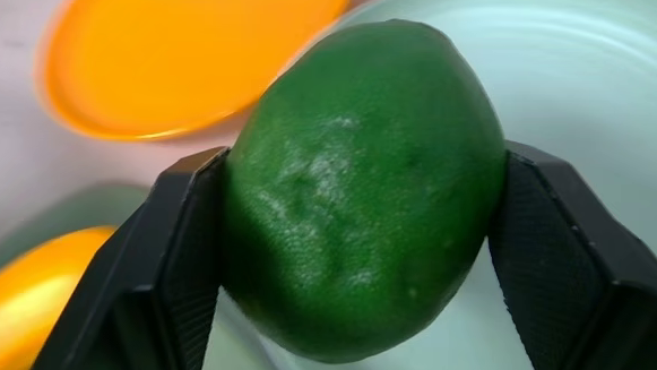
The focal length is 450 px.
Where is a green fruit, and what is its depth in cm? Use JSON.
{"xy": [364, 172], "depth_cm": 7.3}
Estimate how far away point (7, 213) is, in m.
0.228
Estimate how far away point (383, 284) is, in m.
0.071
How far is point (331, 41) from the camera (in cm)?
9.1
